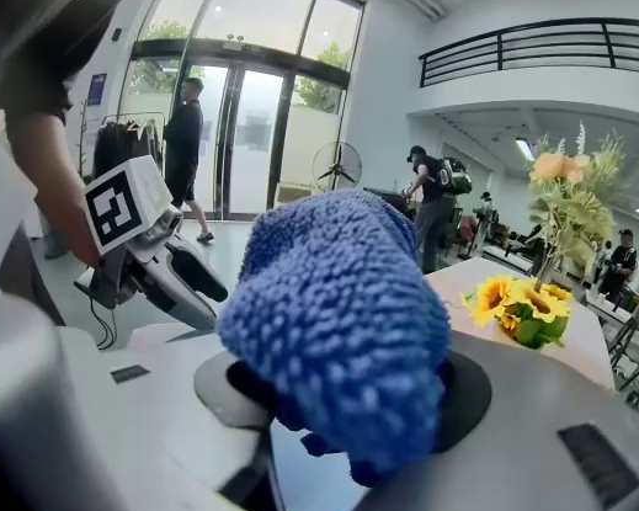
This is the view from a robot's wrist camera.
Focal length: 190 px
- The surface at (500, 196) — depth? Round it. Answer in a sentence.
- The distance between the lens and the surface at (500, 196) is 4.0m.
- i need the depth for the surface at (409, 173)
Round it. Answer in a sentence.
- The range from the camera to the surface at (409, 173) is 3.1m.
- Which has the larger distance to the camera, the surface at (342, 113) or the surface at (438, 140)? Answer in a sentence.
- Between the surface at (438, 140) and the surface at (342, 113), the one that lies farther from the camera is the surface at (438, 140).
